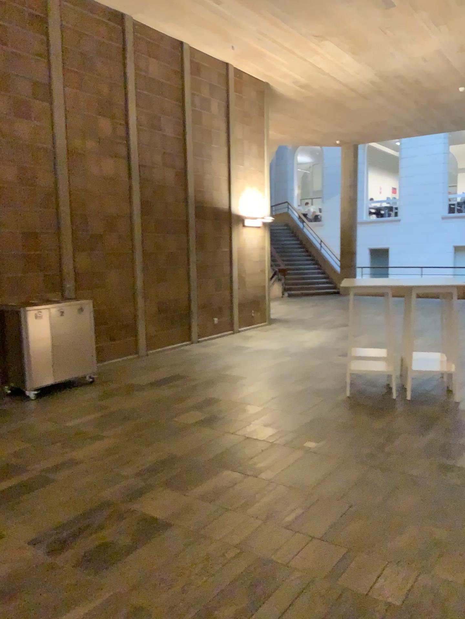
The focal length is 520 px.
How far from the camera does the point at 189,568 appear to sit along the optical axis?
2.55 m

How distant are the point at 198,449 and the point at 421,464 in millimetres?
1639

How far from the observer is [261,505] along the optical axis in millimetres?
3146

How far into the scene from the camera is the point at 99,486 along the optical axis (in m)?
3.44

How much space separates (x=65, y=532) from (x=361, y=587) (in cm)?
161

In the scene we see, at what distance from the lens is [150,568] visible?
255 cm

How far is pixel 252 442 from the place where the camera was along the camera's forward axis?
13.6ft

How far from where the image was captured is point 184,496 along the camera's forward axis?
329 cm

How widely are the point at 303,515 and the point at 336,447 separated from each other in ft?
3.50

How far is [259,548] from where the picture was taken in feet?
8.85

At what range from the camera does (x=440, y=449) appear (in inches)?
154

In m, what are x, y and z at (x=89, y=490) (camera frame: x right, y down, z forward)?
(-0.94, 1.20, 3.38)

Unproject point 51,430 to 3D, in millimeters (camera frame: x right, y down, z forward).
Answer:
(-1584, 1066, 4496)

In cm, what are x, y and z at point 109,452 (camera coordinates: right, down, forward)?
(-96, 112, 401)

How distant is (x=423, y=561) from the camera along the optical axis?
2562 mm
